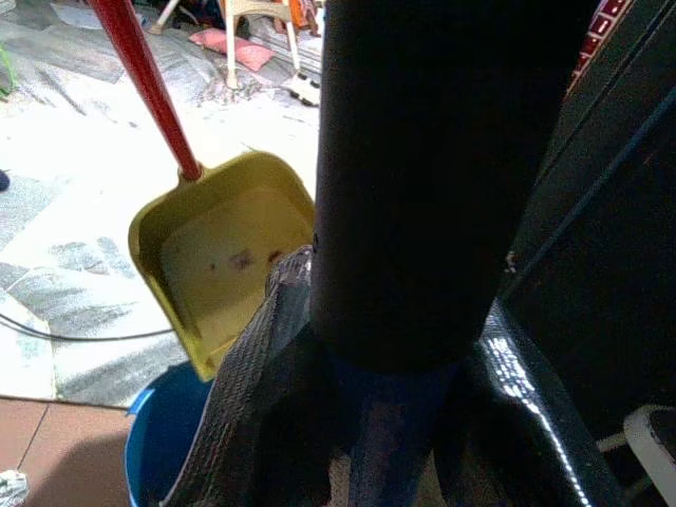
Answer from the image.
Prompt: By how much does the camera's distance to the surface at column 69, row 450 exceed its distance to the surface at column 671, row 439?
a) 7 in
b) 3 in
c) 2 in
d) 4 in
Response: d

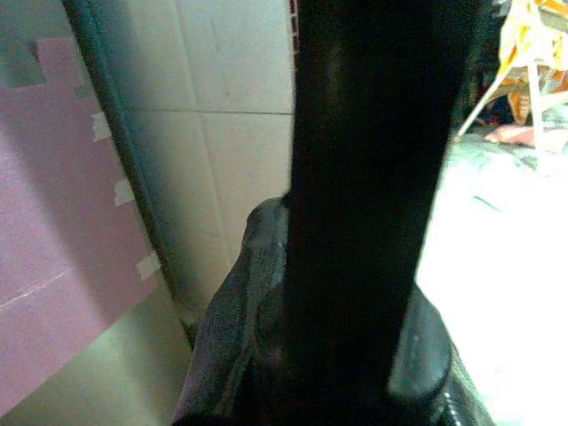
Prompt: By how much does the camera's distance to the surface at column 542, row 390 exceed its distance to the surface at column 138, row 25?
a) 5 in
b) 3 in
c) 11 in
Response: c

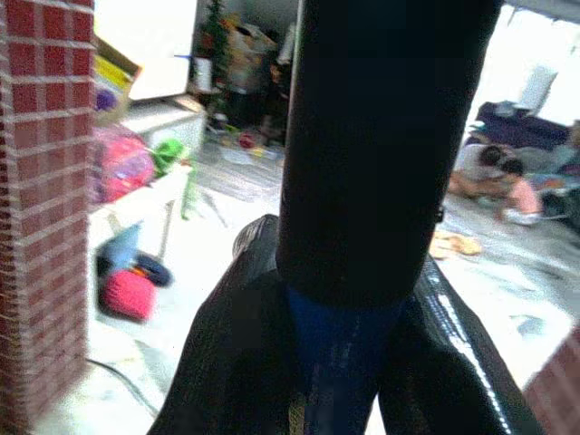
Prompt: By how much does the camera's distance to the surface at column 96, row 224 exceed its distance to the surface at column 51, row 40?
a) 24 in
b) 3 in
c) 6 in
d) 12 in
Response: d

